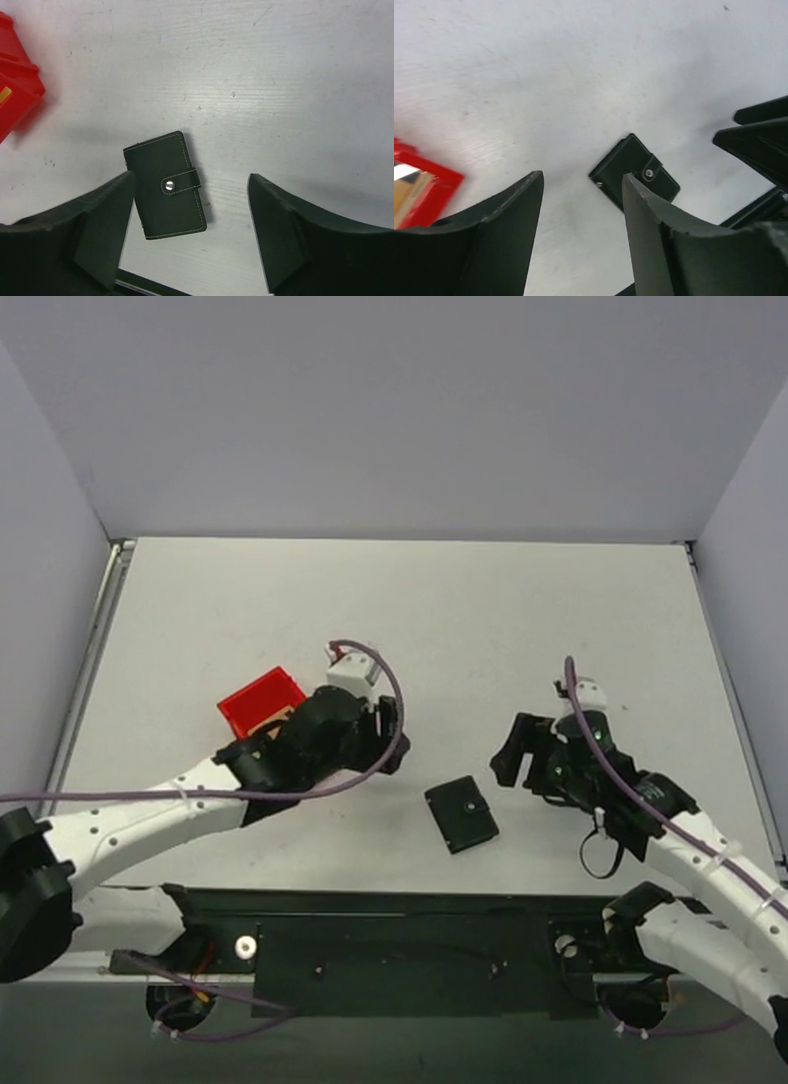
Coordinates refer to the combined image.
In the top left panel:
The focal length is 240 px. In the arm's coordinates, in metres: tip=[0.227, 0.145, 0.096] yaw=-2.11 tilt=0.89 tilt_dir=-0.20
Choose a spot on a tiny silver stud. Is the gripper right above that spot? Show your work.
Tiny silver stud: at (169, 183)
Spot straight below the gripper: (230, 161)
Gap right in the image ≈ -0.059 m
Gap up in the image ≈ -0.024 m
Image right, in the arm's axes = (cos(yaw), sin(yaw)) = (cos(-2.11), sin(-2.11)) = (-0.513, -0.858)
Image up, in the arm's axes = (-sin(yaw), cos(yaw)) = (0.858, -0.513)
Move = gap right * image right + gap up * image up = -0.059 * (-0.513, -0.858) + (-0.024) * (0.858, -0.513) = (0.010, 0.063) m
Target = tip + move = (0.227, 0.145) + (0.010, 0.063) = (0.237, 0.208) m
Distance to move = sqrt(0.010^2 + 0.063^2) = 0.064 m
Lined up (within 0.02 m)? 0.064 >= 0.02, so no
